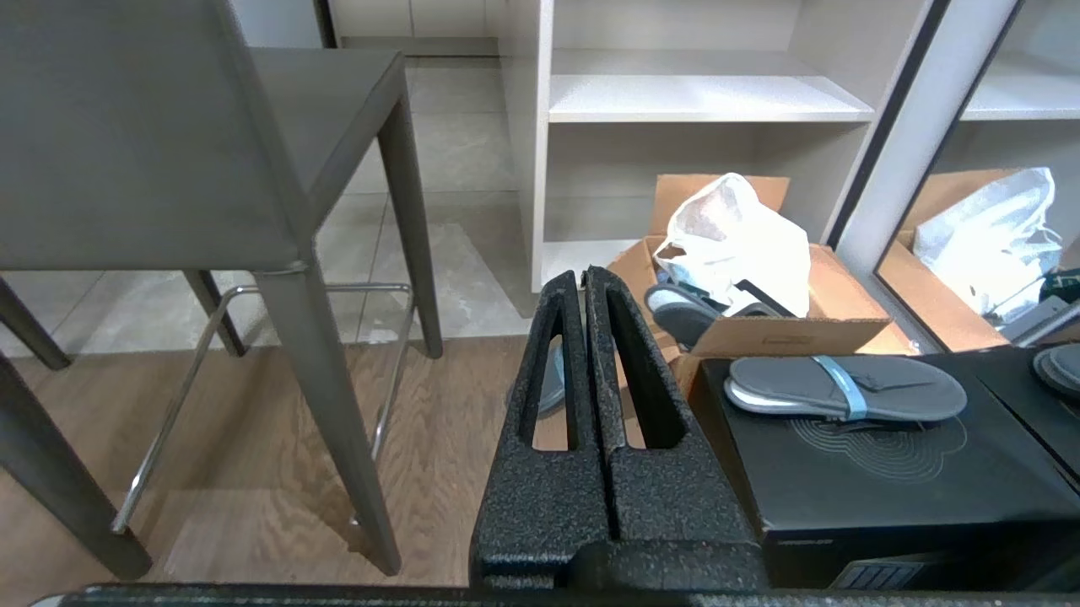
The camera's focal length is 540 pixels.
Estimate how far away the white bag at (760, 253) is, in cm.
86.8
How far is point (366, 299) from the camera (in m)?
1.19
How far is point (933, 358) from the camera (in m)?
0.78
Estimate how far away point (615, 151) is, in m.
1.28
